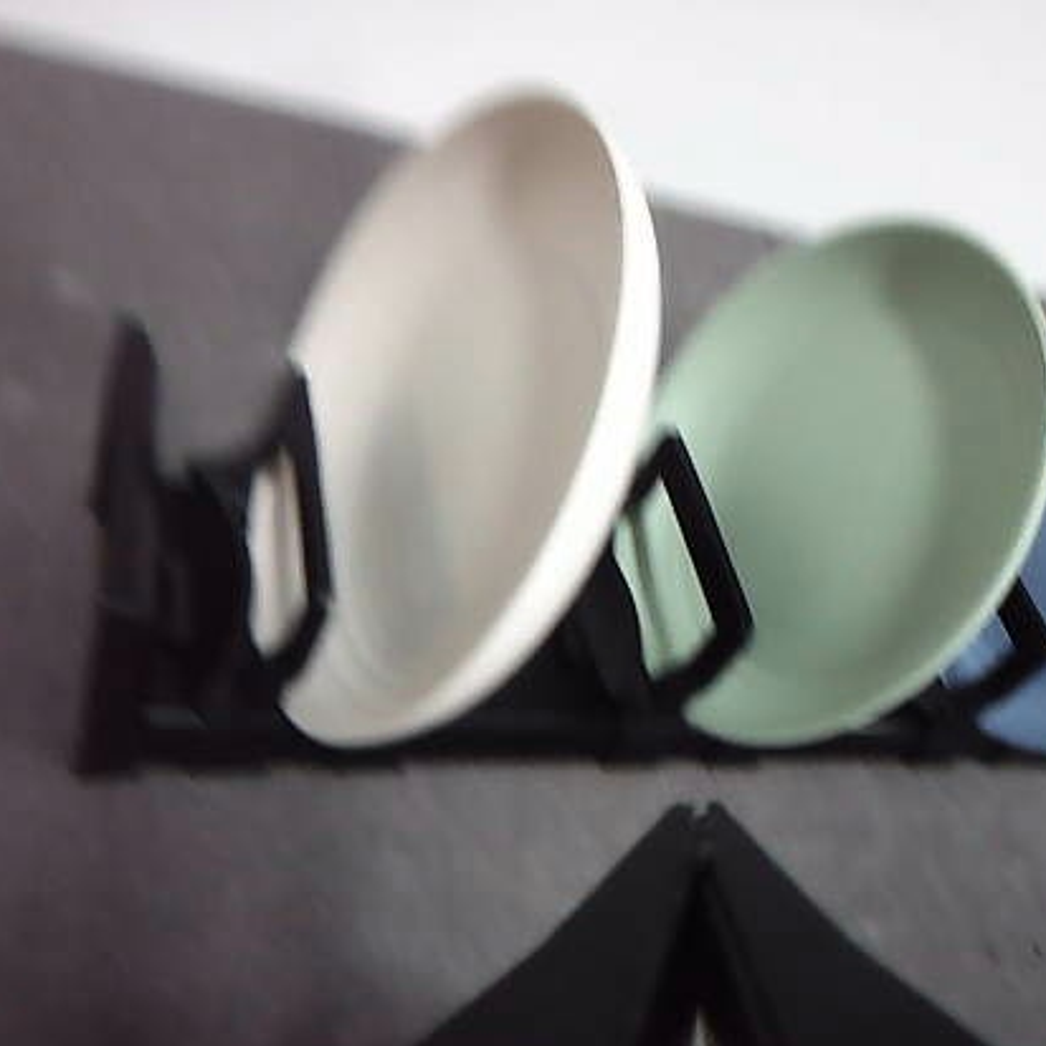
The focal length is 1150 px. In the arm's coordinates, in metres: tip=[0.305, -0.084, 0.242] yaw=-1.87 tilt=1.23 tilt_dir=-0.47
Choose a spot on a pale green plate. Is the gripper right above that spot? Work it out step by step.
Pale green plate: at (864, 393)
Where the gripper would land: below the picture
Error right in the picture ≈ 0.109 m
Error up in the picture ≈ 0.298 m
Picture right, in the arm's axes = (cos(yaw), sin(yaw)) = (cos(-1.87), sin(-1.87)) = (-0.295, -0.956)
Picture up, in the arm's axes = (-sin(yaw), cos(yaw)) = (0.956, -0.295)
Move = error right * picture right + error up * picture up = 0.109 * (-0.295, -0.956) + 0.298 * (0.956, -0.295) = (0.253, -0.192) m
Target = tip + move = (0.305, -0.084) + (0.253, -0.192) = (0.558, -0.276) m
Length of the move = sqrt(0.253^2 + (-0.192)^2) = 0.318 m
Lined up (within 0.02 m)? 0.318 >= 0.02, so no
